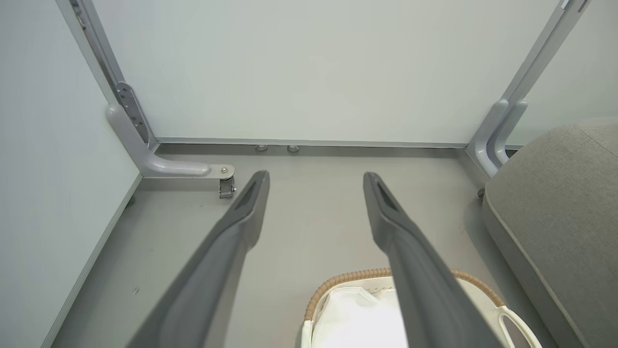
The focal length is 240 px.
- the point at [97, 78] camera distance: 0.425 metres.
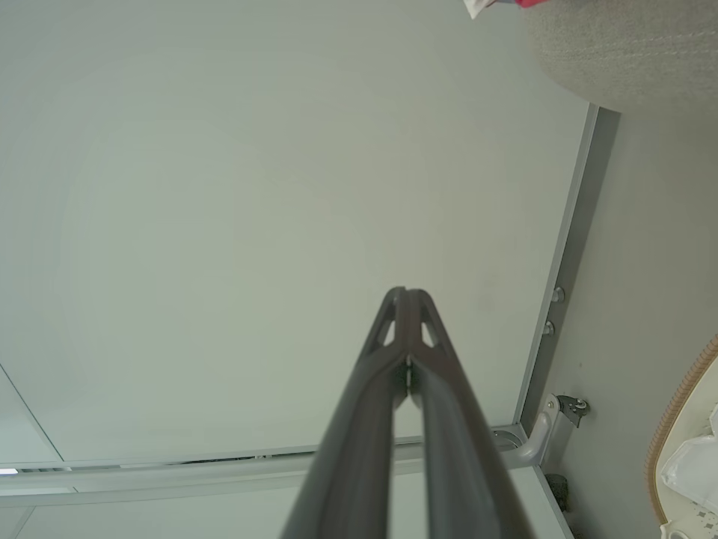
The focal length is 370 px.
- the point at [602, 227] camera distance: 0.718 metres.
